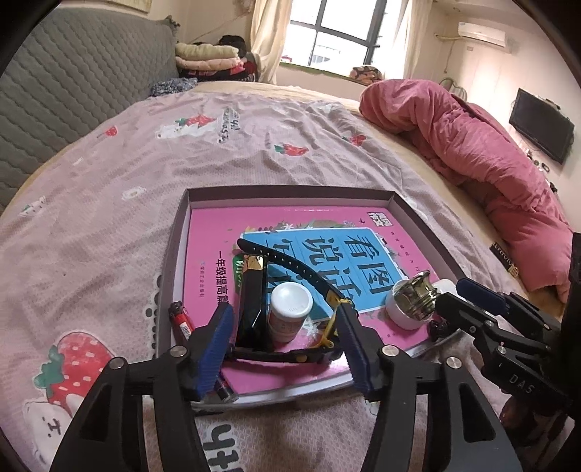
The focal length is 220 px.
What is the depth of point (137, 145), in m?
0.36
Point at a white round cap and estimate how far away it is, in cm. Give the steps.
Pixel: (291, 300)
Endpoints: (270, 301), (312, 301)
Apparent size = 312 - 270 = 42 px
Actual size ≈ 2.7 cm
Depth = focal length × actual size / apparent size = 220 × 2.7 / 42 = 14.1 cm
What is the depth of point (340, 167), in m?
0.42
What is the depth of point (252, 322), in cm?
14.9
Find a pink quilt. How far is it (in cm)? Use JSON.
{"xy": [464, 145], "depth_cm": 47.6}
